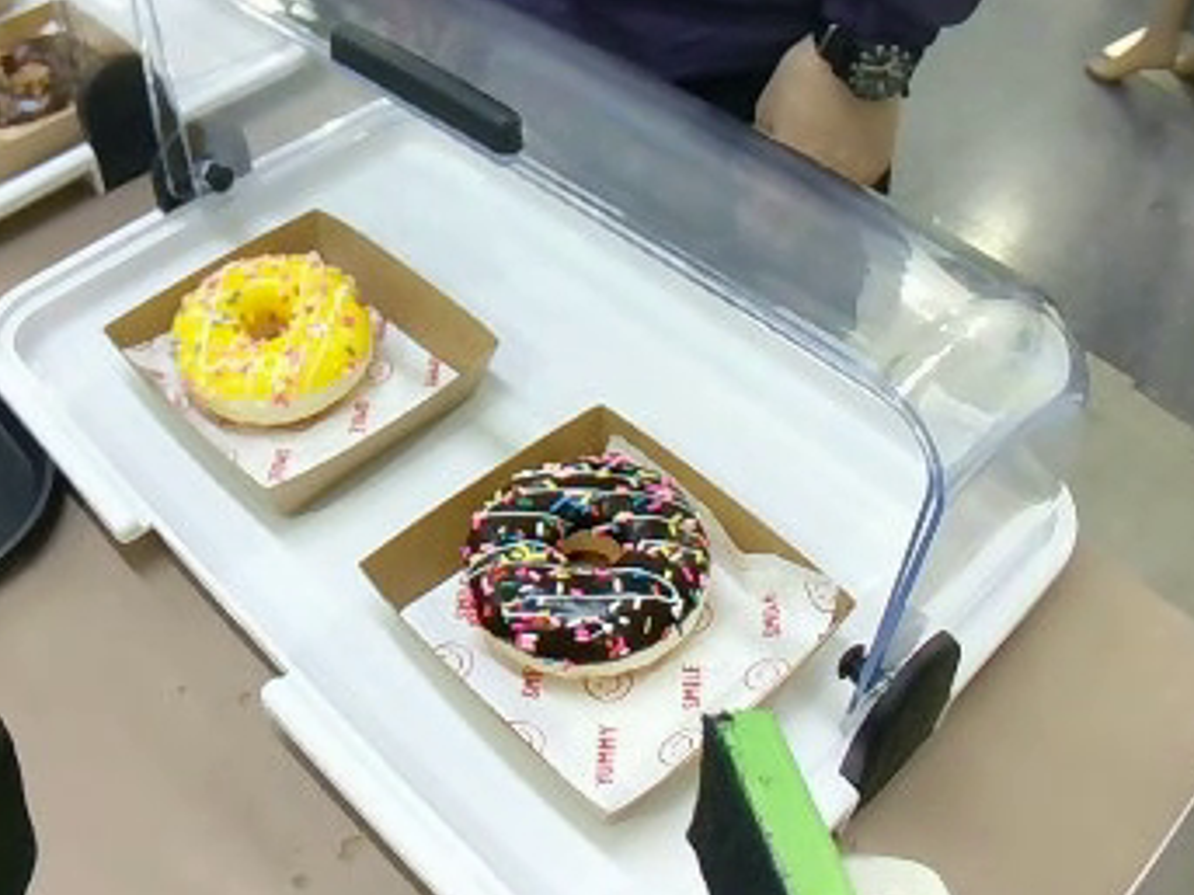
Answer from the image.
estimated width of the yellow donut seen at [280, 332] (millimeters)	90
